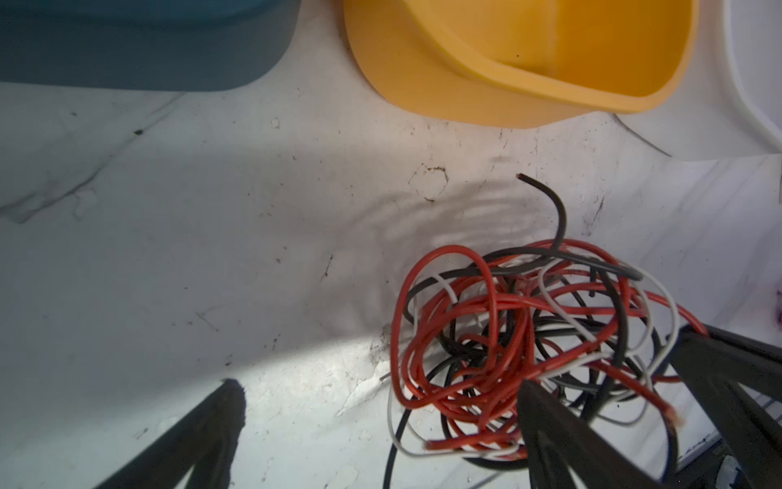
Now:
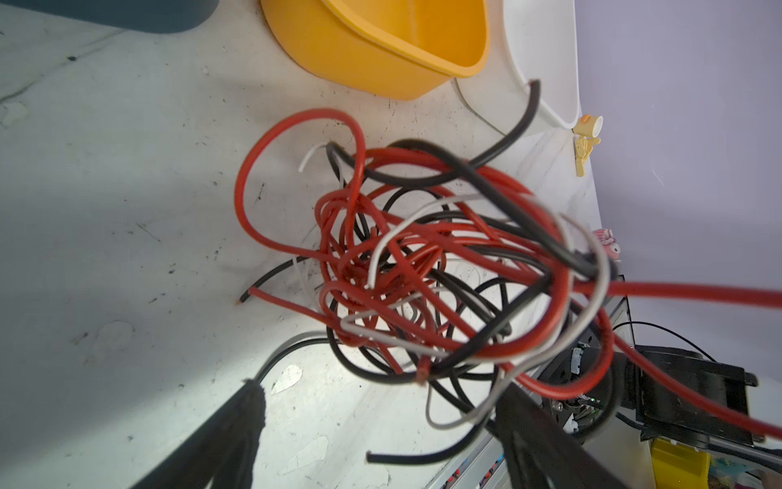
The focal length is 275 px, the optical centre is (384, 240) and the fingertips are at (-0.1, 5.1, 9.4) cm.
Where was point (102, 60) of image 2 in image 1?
[168, 128]
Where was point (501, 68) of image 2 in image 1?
[699, 73]
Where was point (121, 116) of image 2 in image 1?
[185, 192]
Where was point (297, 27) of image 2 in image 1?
[385, 62]
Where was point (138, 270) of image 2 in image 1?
[195, 364]
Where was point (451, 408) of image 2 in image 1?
out of view
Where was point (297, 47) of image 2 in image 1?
[385, 82]
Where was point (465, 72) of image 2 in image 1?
[632, 106]
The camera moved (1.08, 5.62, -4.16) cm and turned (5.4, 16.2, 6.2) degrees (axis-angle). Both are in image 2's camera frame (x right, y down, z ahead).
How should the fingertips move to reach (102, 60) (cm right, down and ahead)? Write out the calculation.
In image 1: (168, 128)
Lens distortion: small
Without the rotation = (168, 128) rotated by (-5.4, -16.2, -6.2) degrees = (-1, 160)
Shift in x = -1 - 102 = -103 px
Pixels from centre = -1 - 384 = -385 px
Depth = (focal length * move right - pixels from centre * move ahead) / shift = (275 * 1.08 - (-385) * (-4.16)) / (-103) = (297 - 1601.6) / (-103) = -1304.6 / (-103) = 12.7 cm
Right of the camera ≈ -13.0 cm
Down from the camera ≈ -7.9 cm
Offset = (right, down, depth) - fingertips = (-13.0, -7.9, 12.7) - (-0.1, 5.1, 9.4) = (-12.9, -13.0, 3.3) cm
Between the fingers? no
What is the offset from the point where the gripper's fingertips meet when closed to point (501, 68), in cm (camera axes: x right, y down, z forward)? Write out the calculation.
In image 1: (699, 73)
Lens distortion: small, but non-square pixels can throw off triangulation
Depth ≈ 24.3 cm
Right of the camera ≈ 10.4 cm
Down from the camera ≈ -14.2 cm
Offset = (right, down, depth) - fingertips = (10.4, -14.2, 24.3) - (-0.1, 5.1, 9.4) = (10.5, -19.3, 14.9) cm
Between the fingers? no
